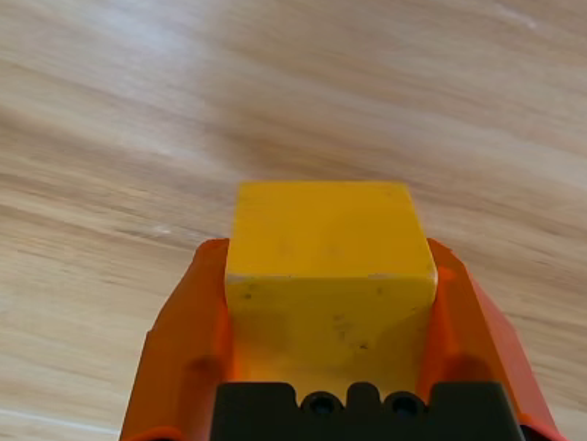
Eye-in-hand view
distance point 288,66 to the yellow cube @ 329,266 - 2.8 in
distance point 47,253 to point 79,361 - 1.9 in
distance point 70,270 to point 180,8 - 3.7 in
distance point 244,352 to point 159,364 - 1.0 in
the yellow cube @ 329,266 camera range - 4.4 in
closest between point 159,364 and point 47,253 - Point 159,364
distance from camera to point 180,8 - 5.9 in
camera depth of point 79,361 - 8.3 in
